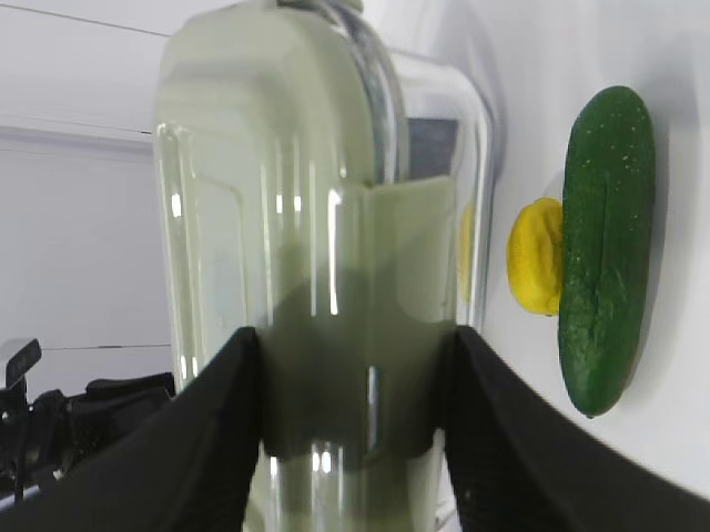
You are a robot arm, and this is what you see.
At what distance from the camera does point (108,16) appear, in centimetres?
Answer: It's roughly 77.8 centimetres from the lens.
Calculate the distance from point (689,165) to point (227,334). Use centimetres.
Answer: It's about 24.3 centimetres.
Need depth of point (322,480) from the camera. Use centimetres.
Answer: Approximately 10.7 centimetres.
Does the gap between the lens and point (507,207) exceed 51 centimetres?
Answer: no
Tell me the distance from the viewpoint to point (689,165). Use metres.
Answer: Point (689,165) sits about 0.267 metres away.
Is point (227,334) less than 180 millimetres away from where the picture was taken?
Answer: yes
